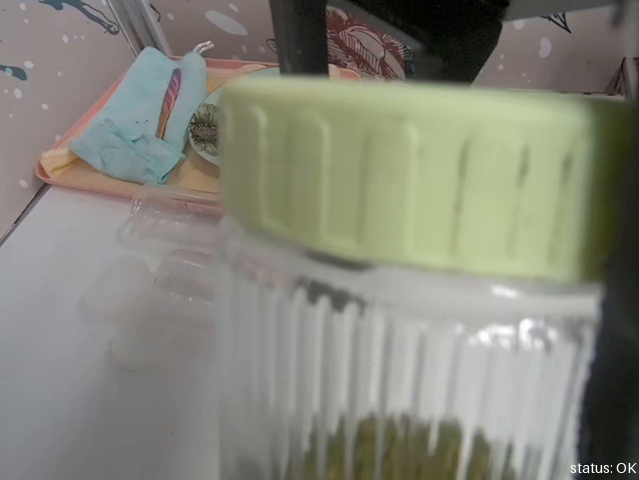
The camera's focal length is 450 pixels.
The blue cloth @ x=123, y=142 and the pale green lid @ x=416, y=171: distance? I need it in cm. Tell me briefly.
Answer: Approximately 65 centimeters.
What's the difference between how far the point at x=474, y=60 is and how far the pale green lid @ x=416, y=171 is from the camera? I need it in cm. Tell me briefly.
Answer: The point at x=474, y=60 is farther by 8 centimeters.
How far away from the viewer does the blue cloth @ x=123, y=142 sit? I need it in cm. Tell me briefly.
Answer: The blue cloth @ x=123, y=142 sits about 63 centimeters away.
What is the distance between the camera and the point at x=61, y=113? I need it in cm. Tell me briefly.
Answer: The depth is 69 centimeters.
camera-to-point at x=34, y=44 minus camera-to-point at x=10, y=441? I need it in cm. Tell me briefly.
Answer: The point at x=34, y=44 is 23 centimeters farther back.
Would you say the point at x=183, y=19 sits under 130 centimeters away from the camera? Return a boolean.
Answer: true
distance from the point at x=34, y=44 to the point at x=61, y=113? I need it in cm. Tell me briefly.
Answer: ~8 centimeters
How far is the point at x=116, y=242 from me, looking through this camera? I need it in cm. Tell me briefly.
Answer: It's roughly 55 centimeters from the lens.
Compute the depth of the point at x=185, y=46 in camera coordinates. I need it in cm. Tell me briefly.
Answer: The point at x=185, y=46 sits about 80 centimeters away.
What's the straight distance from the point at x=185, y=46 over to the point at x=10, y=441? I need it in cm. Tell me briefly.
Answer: It's about 60 centimeters.
